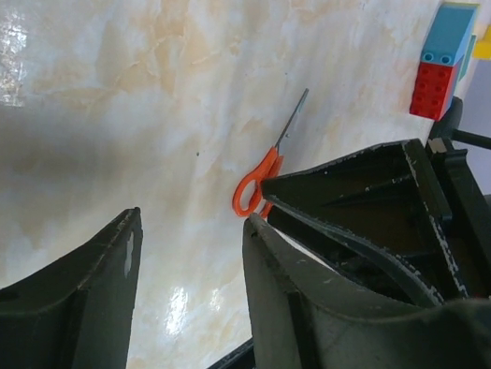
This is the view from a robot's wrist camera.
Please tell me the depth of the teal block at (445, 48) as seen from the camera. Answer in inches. 15.9
